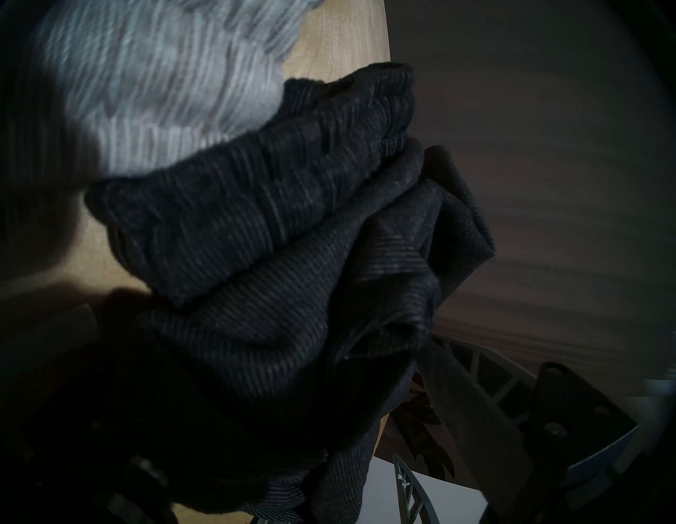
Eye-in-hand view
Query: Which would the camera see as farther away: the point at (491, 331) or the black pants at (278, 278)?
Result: point at (491, 331)
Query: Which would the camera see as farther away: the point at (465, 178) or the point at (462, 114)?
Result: point at (465, 178)
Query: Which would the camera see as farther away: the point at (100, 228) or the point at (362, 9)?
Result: point at (362, 9)
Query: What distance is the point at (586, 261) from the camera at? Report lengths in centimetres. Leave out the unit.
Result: 67
